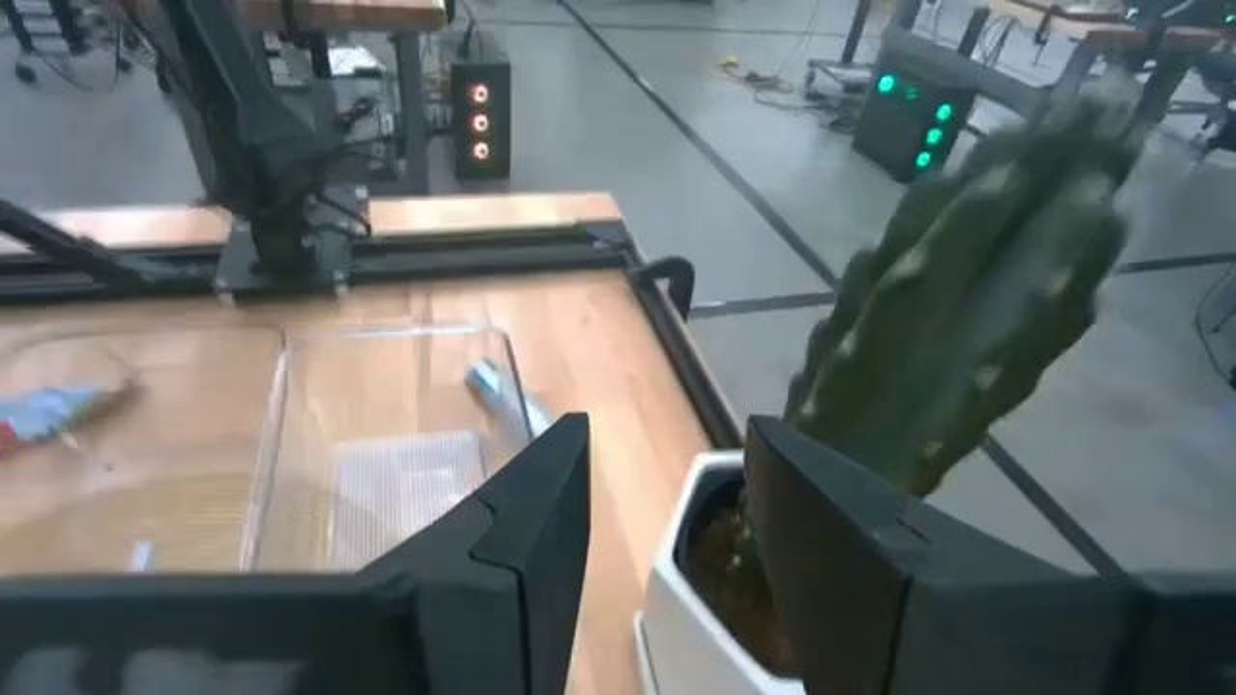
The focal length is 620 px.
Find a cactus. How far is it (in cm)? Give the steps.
Location: (962, 307)
Edges: (894, 214), (1060, 352)
Size in pixels = √((1060 − 894)² + (352 − 214)²) = 216 px
Actual size ≈ 5.6 cm
Depth = focal length × actual size ÷ size in pixels = 620 × 5.6 ÷ 216 = 16.1 cm
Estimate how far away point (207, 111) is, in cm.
53.0
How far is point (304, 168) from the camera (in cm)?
58.0
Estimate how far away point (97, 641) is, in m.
0.035
